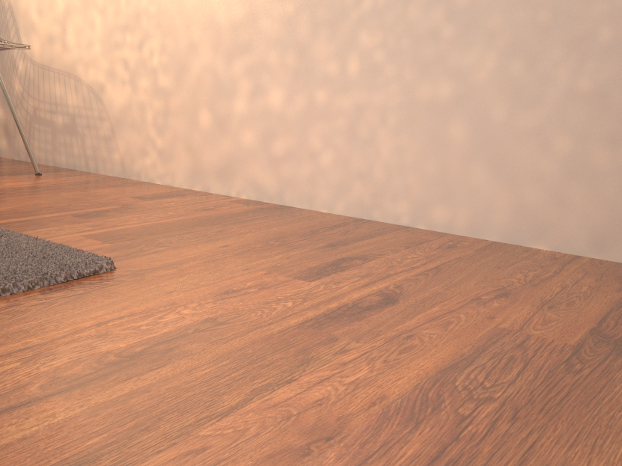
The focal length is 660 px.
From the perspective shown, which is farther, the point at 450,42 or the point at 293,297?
the point at 450,42

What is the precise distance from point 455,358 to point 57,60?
2.34m

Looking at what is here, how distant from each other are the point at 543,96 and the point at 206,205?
1.02 metres

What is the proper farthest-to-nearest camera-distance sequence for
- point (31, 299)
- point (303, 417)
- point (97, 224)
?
point (97, 224) → point (31, 299) → point (303, 417)

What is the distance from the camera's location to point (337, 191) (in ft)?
6.79

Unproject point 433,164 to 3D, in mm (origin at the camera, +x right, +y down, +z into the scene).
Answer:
(338, -188, 1884)

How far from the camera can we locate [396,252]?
1607 millimetres

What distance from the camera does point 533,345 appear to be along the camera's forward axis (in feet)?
3.37

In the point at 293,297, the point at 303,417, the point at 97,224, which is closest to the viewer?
the point at 303,417

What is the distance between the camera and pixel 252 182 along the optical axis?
88.7 inches

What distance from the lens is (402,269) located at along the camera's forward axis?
4.74ft

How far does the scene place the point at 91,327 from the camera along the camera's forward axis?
981 millimetres

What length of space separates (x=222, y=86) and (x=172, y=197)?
1.34 feet

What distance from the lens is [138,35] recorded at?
2.46m

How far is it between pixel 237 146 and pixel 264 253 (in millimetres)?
835

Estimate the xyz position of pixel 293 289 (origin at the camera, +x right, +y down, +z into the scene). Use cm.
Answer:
(-3, 11, 125)

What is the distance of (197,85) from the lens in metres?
2.33

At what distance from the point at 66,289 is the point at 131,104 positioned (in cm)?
151

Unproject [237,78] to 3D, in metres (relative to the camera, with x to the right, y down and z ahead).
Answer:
(-0.24, -0.50, 2.23)

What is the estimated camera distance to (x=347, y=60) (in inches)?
78.5

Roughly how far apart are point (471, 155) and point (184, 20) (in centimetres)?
112

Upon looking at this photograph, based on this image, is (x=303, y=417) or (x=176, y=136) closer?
(x=303, y=417)
